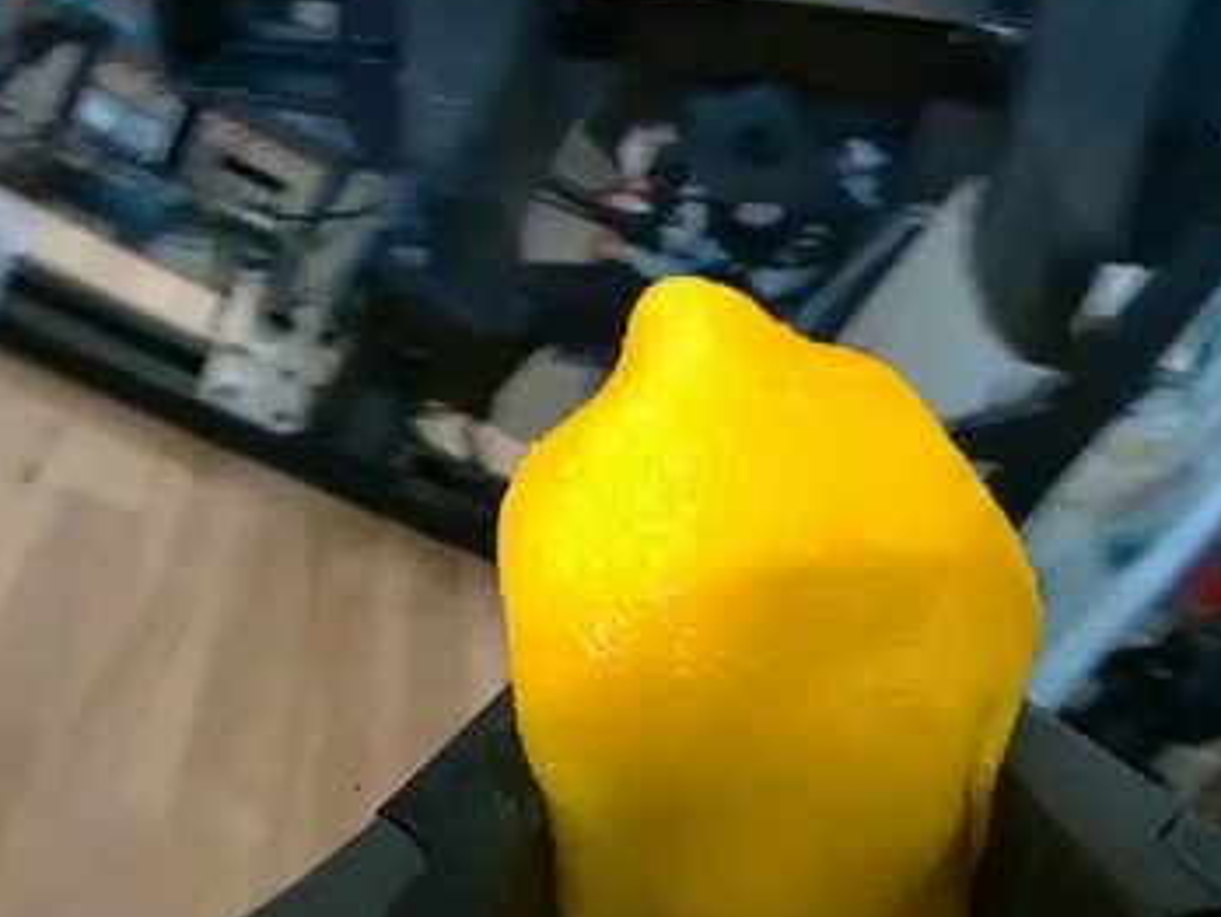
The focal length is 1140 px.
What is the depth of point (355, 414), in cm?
60.7
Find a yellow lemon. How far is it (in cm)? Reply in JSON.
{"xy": [767, 582], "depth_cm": 7.5}
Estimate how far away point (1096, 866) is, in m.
0.068
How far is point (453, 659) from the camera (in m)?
0.555
